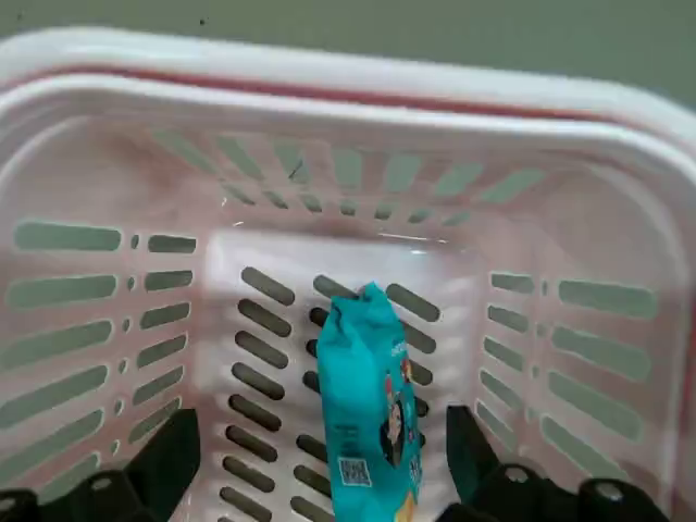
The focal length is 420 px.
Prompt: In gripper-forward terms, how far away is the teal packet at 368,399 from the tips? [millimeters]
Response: 34 millimeters.

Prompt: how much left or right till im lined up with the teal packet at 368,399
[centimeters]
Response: 1.7 centimeters right.

